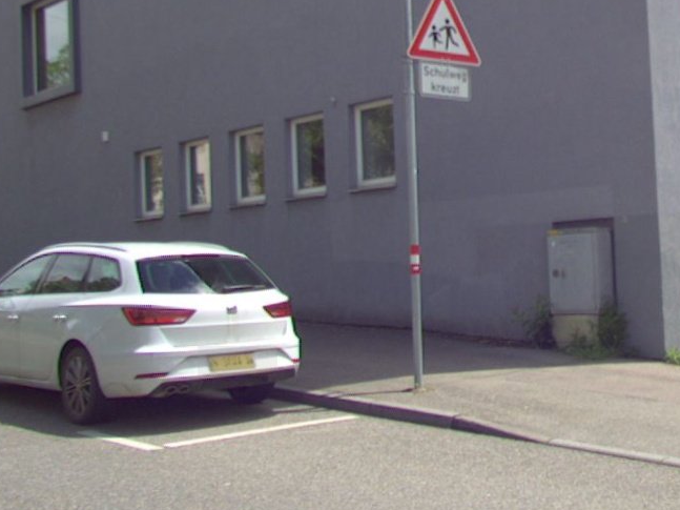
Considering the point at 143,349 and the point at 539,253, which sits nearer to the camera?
the point at 143,349

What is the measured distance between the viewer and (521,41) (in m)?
12.7

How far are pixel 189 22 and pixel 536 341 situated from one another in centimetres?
957

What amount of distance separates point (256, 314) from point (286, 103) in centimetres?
806

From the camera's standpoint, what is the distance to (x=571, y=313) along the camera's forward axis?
11937 mm

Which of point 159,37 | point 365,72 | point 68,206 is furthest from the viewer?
point 68,206

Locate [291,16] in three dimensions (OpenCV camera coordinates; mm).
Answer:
(-707, -3581, 16465)

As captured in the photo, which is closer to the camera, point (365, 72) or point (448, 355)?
point (448, 355)

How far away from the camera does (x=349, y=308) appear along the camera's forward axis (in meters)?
15.5

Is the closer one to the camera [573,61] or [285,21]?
[573,61]

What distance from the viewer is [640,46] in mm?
11230

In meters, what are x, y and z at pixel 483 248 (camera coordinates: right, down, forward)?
(1.84, -0.08, 13.27)

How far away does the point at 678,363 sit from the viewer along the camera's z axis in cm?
1066

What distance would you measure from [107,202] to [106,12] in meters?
3.55

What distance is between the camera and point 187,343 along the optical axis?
28.3ft

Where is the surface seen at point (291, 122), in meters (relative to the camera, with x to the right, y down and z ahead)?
(-0.70, -2.01, 16.74)

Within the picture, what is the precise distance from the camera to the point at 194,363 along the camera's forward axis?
8.58 metres

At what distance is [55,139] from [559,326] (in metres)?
14.1

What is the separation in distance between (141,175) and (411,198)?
7712mm

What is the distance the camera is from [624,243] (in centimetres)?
1152

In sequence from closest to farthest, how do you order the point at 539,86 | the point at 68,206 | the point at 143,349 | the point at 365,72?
the point at 143,349, the point at 539,86, the point at 365,72, the point at 68,206

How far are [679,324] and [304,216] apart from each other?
22.1 ft

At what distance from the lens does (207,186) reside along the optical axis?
60.0 feet
